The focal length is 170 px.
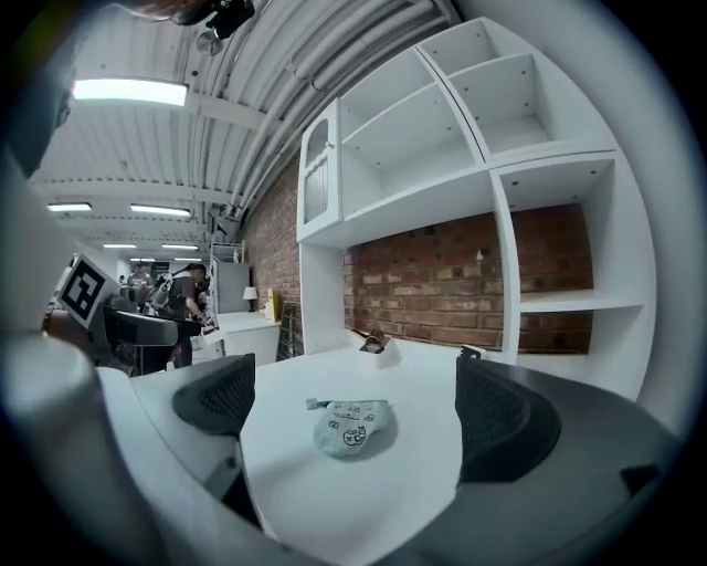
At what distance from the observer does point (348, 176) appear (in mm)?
546

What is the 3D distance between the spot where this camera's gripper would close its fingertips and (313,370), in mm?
541

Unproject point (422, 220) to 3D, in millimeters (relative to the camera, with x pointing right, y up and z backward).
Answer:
(229, 187, -507)

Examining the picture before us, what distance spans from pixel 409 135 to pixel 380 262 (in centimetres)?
54.3

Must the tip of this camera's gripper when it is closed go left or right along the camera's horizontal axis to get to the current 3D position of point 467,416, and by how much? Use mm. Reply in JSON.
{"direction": "right", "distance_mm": 61}

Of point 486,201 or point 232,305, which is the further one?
point 232,305

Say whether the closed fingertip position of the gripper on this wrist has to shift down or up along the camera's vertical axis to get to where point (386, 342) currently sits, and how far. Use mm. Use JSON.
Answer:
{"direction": "down", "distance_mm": 191}

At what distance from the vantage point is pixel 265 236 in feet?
6.651

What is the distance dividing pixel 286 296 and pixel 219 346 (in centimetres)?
193.4

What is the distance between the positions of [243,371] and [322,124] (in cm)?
95.3

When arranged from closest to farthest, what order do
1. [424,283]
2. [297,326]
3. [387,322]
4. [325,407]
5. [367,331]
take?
1. [325,407]
2. [424,283]
3. [387,322]
4. [367,331]
5. [297,326]

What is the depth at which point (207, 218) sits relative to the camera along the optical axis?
2.983 metres

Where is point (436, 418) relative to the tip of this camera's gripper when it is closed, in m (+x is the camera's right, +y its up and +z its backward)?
(0.191, -0.257, -0.170)

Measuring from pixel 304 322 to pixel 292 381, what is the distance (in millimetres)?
271

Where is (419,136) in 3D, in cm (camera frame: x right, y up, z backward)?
(24.0, 51.1, -47.0)

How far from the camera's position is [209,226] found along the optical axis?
306.5 centimetres

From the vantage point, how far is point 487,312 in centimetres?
46.5

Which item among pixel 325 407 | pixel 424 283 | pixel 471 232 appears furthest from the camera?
pixel 424 283

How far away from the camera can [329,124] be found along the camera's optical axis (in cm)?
55.5

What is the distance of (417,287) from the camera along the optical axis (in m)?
0.654

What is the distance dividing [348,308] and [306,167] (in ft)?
2.510

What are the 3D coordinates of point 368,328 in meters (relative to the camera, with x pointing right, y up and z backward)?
(0.079, -0.265, -0.829)

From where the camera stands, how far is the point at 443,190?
0.322 meters

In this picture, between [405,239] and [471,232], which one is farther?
[405,239]

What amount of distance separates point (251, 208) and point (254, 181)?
1094 millimetres

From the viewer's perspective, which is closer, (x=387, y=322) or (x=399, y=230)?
(x=399, y=230)

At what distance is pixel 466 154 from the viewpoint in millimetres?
430
